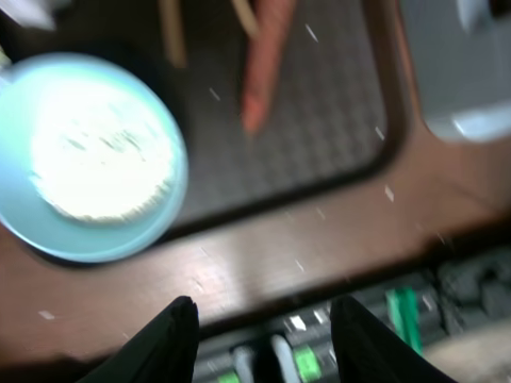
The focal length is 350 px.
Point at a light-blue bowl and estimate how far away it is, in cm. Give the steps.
Location: (75, 240)
Endpoints: (25, 241), (135, 78)
Span in pixels = sqrt((135 - 25)^2 + (241 - 78)^2) = 197 px
True span: about 11.8 cm
Distance from the camera = focal length * true span / span in pixels = 350 * 11.8 / 197 = 21.0 cm
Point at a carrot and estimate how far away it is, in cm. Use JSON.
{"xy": [272, 57], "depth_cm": 23.2}
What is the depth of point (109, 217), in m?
0.241
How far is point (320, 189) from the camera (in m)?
0.271
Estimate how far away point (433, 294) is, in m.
0.281
